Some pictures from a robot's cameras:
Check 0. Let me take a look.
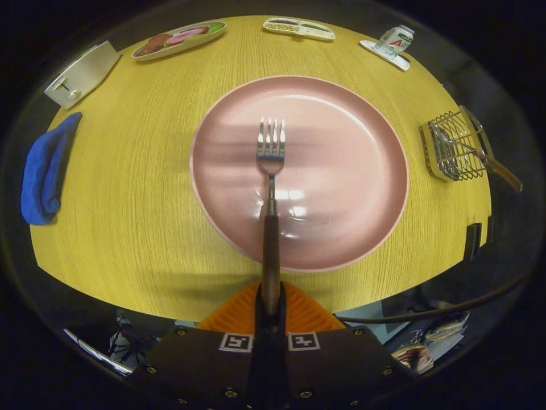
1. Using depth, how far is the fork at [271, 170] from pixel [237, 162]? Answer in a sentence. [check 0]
The straight-line distance between the fork at [271, 170] and pixel [237, 162] is 1.2 inches.
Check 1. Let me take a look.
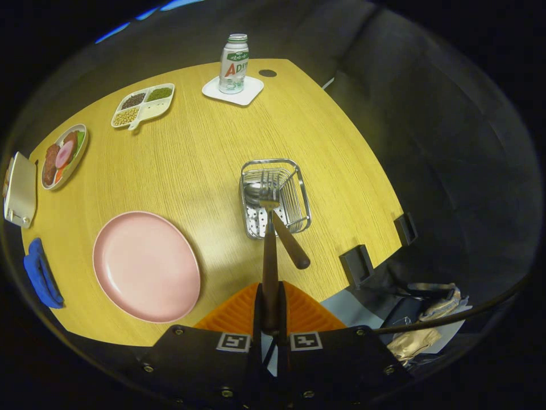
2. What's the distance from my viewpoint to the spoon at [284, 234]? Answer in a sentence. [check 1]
The depth of the spoon at [284, 234] is 6.7 inches.
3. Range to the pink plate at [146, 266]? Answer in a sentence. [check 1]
The pink plate at [146, 266] lies at roughly 8.8 inches from the camera.
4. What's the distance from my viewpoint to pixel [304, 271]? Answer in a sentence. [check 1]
The range from the camera to pixel [304, 271] is 11.5 inches.
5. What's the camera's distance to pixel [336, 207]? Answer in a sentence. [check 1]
By my estimate, pixel [336, 207] is 13.6 inches from the camera.
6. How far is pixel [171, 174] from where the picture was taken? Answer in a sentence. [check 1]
By my estimate, pixel [171, 174] is 11.3 inches from the camera.
